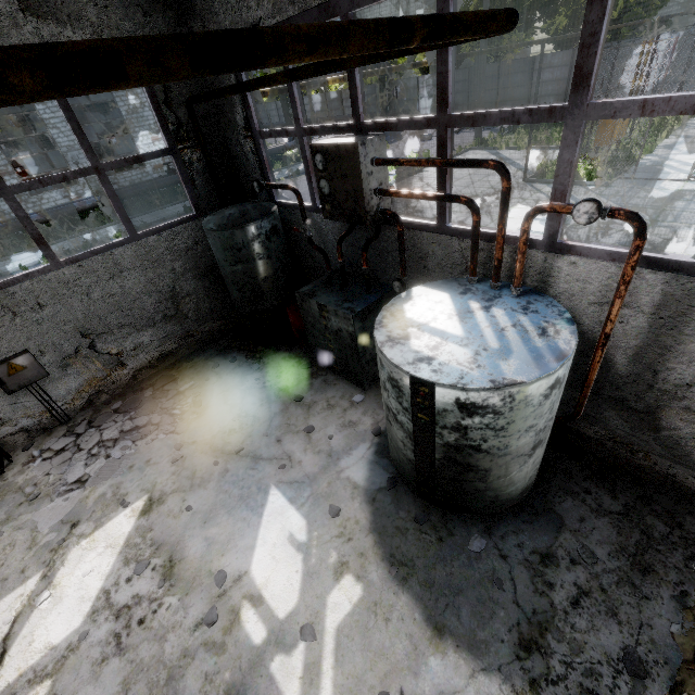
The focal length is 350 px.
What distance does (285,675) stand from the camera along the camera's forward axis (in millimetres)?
3307

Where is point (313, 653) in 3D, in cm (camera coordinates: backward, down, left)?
(-341, 300, 34)

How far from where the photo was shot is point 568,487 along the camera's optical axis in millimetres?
4289

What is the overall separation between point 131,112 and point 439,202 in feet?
95.7

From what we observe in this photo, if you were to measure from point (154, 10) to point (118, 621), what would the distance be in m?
8.64

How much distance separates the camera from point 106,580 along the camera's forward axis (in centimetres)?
426

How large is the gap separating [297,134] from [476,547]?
626cm

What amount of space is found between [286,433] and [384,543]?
7.56 feet

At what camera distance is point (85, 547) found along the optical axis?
183 inches

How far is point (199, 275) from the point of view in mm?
7535

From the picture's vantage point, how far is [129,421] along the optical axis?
250 inches

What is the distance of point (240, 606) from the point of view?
12.5 feet

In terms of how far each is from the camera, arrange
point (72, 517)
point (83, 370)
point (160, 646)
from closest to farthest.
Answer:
point (160, 646), point (72, 517), point (83, 370)

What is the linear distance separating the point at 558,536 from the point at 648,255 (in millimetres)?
3050

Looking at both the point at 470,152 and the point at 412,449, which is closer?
the point at 412,449

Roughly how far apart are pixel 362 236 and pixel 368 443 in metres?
3.26

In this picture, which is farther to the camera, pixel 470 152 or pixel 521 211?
pixel 470 152

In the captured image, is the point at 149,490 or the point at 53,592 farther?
the point at 149,490

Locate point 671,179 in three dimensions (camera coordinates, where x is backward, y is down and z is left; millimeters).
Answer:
(-12062, -5824, -11252)

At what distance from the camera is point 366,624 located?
3518 millimetres

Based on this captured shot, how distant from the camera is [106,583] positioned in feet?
13.9

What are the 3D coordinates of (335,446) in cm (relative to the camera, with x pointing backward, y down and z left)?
(-530, 152, 19)

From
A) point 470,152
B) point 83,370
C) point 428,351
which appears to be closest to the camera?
point 428,351
